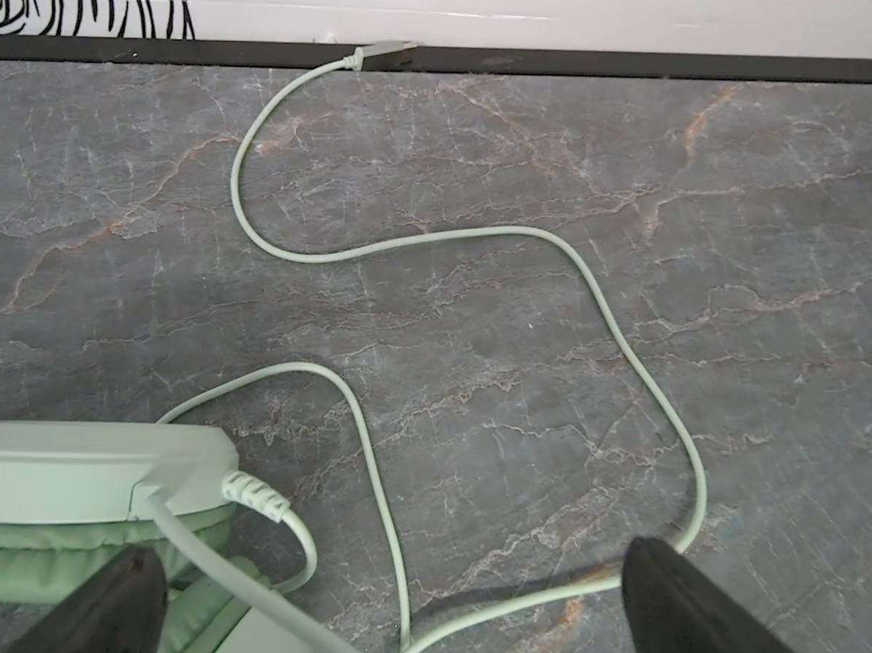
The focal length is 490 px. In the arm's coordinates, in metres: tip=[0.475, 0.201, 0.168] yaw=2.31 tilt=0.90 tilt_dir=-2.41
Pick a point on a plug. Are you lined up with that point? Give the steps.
Plug: at (384, 53)
Spot straight below the gripper: (383, 541)
Offset right in the image ≈ -0.001 m
Offset up in the image ≈ 0.284 m
Image right, in the arm's axes = (cos(yaw), sin(yaw)) = (cos(2.31), sin(2.31)) = (-0.674, 0.739)
Image up, in the arm's axes = (-sin(yaw), cos(yaw)) = (-0.739, -0.674)
Move = offset right · image right + offset up · image up = -0.001 · (-0.674, 0.739) + 0.284 · (-0.739, -0.674) = (-0.209, -0.192) m
Goal = tip + move = (0.475, 0.201) + (-0.209, -0.192) = (0.266, 0.009) m
Distance to move = √((-0.209)² + (-0.192)²) = 0.284 m
Lined up (within 0.02 m)? 0.284 ≥ 0.02, so no
